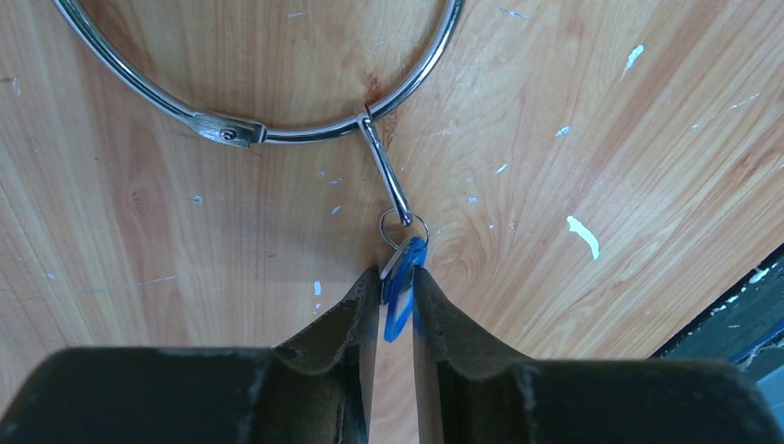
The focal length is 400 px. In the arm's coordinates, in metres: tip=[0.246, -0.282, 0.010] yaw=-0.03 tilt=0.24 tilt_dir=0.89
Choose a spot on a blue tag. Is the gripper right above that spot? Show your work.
Blue tag: pixel (398, 282)
Going straight down, the gripper lands at: (395, 272)
Gap right in the picture ≈ 0.000 m
Gap up in the picture ≈ 0.001 m
Picture right, in the arm's axes = (cos(yaw), sin(yaw)) = (cos(-0.03), sin(-0.03)) = (1.000, -0.030)
Picture up, in the arm's axes = (-sin(yaw), cos(yaw)) = (0.030, 1.000)
Move = gap right * picture right + gap up * picture up = 0.000 * (1.000, -0.030) + 0.001 * (0.030, 1.000) = (0.000, 0.001) m
Goal = tip + move = (0.246, -0.282) + (0.000, 0.001) = (0.246, -0.281) m
Length of the move = sqrt(0.000^2 + 0.001^2) = 0.001 m
Lined up (within 0.02 m)? 0.001 < 0.02, so yes
